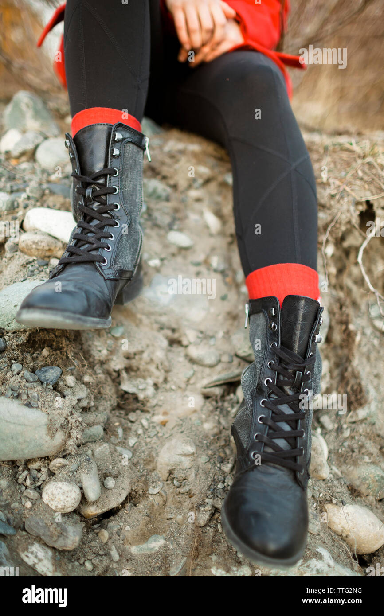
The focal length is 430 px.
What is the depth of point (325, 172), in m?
0.81
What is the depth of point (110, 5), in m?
0.55
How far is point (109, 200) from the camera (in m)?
0.57
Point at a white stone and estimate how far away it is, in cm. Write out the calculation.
Pixel: (50, 222)
Endpoints: (25, 216), (74, 226)
Span in pixels = √((74 - 25)² + (226 - 216)²) = 50 px
True span ≈ 7.6 cm
Distance = focal length × true span / span in pixels = 430 × 7.6 / 50 = 65.4 cm
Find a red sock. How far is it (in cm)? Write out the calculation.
Pixel: (284, 281)
Endpoints: (245, 282), (318, 281)
Span in pixels = √((318 - 245)² + (282 - 281)²) = 73 px
True span ≈ 9.4 cm
Distance = focal length × true span / span in pixels = 430 × 9.4 / 73 = 55.4 cm
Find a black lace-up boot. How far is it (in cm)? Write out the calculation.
Pixel: (275, 434)
Endpoints: (262, 563), (290, 295)
Span in pixels = √((290 - 262)² + (563 - 295)²) = 269 px
True span ≈ 32.0 cm
Distance = focal length × true span / span in pixels = 430 × 32.0 / 269 = 51.2 cm
